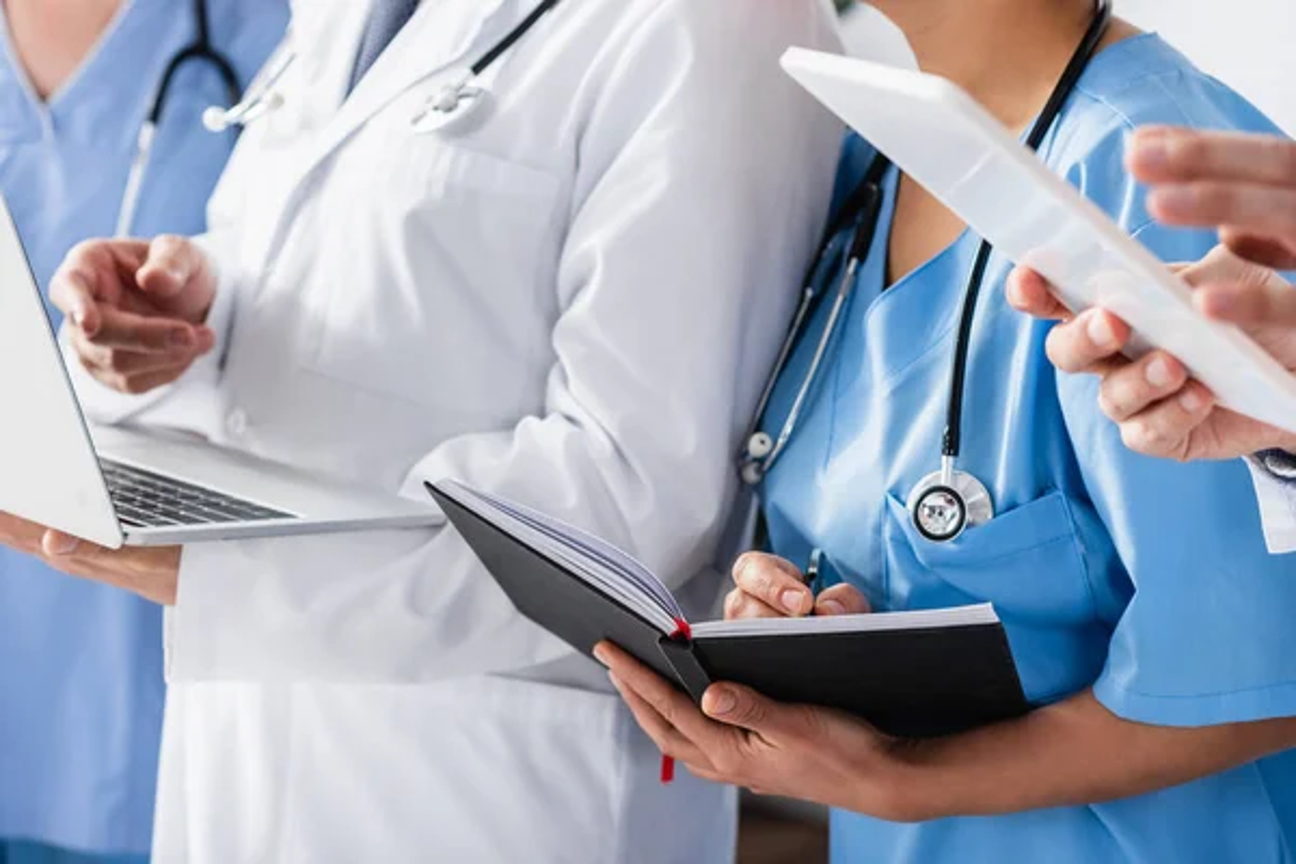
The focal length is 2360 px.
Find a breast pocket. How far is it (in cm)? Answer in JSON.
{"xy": [439, 275], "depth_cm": 131.8}
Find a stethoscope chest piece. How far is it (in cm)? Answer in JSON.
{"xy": [949, 504], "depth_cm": 117.9}
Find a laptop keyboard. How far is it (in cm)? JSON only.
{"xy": [176, 502], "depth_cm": 127.0}
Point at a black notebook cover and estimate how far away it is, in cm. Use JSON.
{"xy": [770, 664], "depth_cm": 112.4}
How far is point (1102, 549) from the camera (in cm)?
116.3
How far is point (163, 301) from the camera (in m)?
1.413
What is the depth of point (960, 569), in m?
1.190
